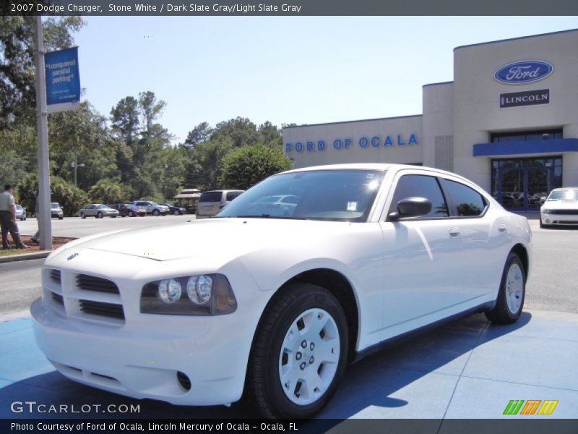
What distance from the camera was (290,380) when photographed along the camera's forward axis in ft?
9.91

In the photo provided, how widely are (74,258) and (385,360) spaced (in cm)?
257

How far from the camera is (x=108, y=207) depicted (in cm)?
5219

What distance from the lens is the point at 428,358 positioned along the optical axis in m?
4.43

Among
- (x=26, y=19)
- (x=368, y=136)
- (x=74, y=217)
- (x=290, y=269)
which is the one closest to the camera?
(x=290, y=269)

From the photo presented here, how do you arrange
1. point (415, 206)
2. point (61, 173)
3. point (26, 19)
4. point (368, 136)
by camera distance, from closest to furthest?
point (415, 206)
point (26, 19)
point (368, 136)
point (61, 173)

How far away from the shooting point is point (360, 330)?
3477mm

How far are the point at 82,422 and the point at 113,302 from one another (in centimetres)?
90

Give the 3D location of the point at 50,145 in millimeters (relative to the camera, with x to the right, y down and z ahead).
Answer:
(-8209, -2446, 18219)

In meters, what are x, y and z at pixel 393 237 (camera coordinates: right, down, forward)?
(0.75, 0.15, 3.81)

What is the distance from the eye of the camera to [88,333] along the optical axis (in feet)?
9.46

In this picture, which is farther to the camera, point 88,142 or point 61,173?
point 61,173

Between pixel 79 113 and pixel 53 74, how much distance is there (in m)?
4.15

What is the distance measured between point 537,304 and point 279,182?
153 inches

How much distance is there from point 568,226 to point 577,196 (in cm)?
116

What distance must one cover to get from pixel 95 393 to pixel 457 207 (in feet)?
11.1

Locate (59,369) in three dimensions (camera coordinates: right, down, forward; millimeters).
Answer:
(-1372, 910, 3170)

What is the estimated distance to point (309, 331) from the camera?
124 inches

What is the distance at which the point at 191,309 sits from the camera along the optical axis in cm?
274

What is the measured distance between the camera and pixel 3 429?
3145 mm

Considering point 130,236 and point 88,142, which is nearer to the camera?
point 130,236

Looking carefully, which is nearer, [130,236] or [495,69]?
[130,236]

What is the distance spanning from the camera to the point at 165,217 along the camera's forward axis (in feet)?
163
